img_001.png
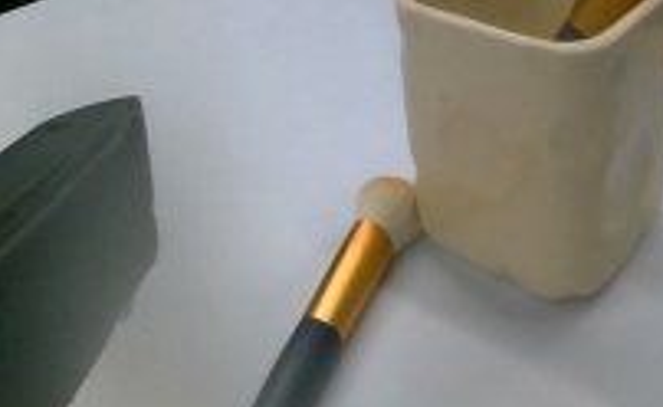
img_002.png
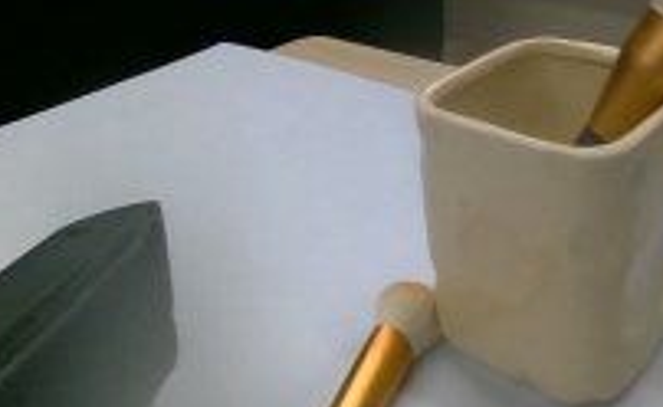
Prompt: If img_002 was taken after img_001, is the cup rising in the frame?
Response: No.

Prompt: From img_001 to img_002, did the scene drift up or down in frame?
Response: Down.

